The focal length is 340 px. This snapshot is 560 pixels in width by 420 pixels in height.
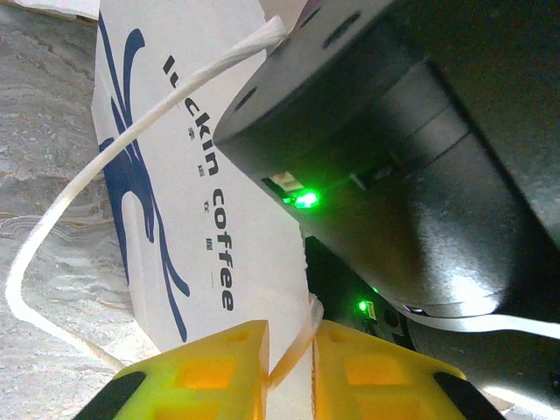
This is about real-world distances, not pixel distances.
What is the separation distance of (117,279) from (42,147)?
0.136 metres

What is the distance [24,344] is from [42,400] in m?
0.050

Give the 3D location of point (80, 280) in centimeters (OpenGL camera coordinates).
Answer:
(-18.5, -6.3, -30.9)

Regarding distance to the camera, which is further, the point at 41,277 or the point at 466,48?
the point at 41,277

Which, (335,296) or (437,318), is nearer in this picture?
(437,318)

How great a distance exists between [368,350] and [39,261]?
0.320 m

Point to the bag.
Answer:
(193,220)

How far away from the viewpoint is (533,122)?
0.138 ft

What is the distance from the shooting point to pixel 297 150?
52 millimetres

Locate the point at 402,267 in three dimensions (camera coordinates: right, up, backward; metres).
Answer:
(0.022, -0.010, -0.063)

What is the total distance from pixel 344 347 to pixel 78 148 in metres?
0.328

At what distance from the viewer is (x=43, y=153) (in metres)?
0.300

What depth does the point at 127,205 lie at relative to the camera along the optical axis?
26.1cm

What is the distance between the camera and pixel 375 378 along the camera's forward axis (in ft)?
0.233

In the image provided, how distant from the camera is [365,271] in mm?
71

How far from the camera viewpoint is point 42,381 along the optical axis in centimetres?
28.9

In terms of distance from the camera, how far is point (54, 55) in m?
0.309

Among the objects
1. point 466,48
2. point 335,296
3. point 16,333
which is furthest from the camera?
point 16,333
